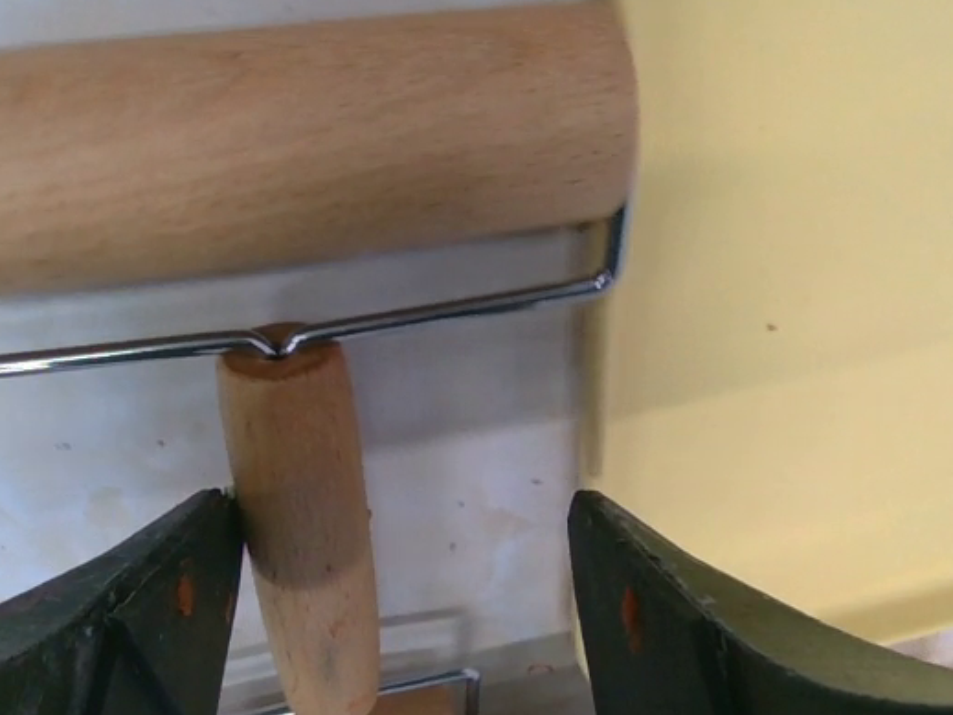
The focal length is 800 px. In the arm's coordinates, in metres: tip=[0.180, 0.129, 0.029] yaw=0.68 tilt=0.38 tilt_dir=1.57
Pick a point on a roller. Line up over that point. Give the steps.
Roller: pixel (87, 166)
Going straight down, the gripper lands at: (378, 447)
Offset right in the image ≈ -0.041 m
Offset up in the image ≈ 0.068 m
Image right, in the arm's axes = (cos(yaw), sin(yaw)) = (cos(0.68), sin(0.68)) = (0.778, 0.629)
Image up, in the arm's axes = (-sin(yaw), cos(yaw)) = (-0.629, 0.778)
Move = offset right · image right + offset up · image up = -0.041 · (0.778, 0.629) + 0.068 · (-0.629, 0.778) = (-0.075, 0.027) m
New position = tip + move = (0.180, 0.129) + (-0.075, 0.027) = (0.105, 0.156) m
Distance to move = √((-0.075)² + 0.027²) = 0.080 m
Lined up already (within 0.02 m)? 0.080 ≥ 0.02, so no
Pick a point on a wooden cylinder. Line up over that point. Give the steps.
Wooden cylinder: pixel (287, 405)
Going straight down, the gripper lands at: (378, 447)
Offset right in the image ≈ -0.019 m
Offset up in the image ≈ 0.026 m
Image right, in the arm's axes = (cos(yaw), sin(yaw)) = (cos(0.68), sin(0.68)) = (0.778, 0.629)
Image up, in the arm's axes = (-sin(yaw), cos(yaw)) = (-0.629, 0.778)
Move = offset right · image right + offset up · image up = -0.019 · (0.778, 0.629) + 0.026 · (-0.629, 0.778) = (-0.031, 0.008) m
New position = tip + move = (0.180, 0.129) + (-0.031, 0.008) = (0.149, 0.137) m
Distance to move = √((-0.031)² + 0.008²) = 0.032 m
Lined up already (within 0.02 m)? 0.032 ≥ 0.02, so no
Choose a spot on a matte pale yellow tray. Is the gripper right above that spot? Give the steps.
Matte pale yellow tray: pixel (893, 390)
Going straight down, the gripper lands at: (378, 447)
Offset right in the image ≈ 0.122 m
Offset up in the image ≈ -0.001 m
Image right, in the arm's axes = (cos(yaw), sin(yaw)) = (cos(0.68), sin(0.68)) = (0.778, 0.629)
Image up, in the arm's axes = (-sin(yaw), cos(yaw)) = (-0.629, 0.778)
Move = offset right · image right + offset up · image up = 0.122 · (0.778, 0.629) + (-0.001) · (-0.629, 0.778) = (0.096, 0.076) m
New position = tip + move = (0.180, 0.129) + (0.096, 0.076) = (0.276, 0.205) m
Distance to move = √(0.096² + 0.076²) = 0.122 m
Lined up (within 0.02 m)? 0.122 ≥ 0.02, so no
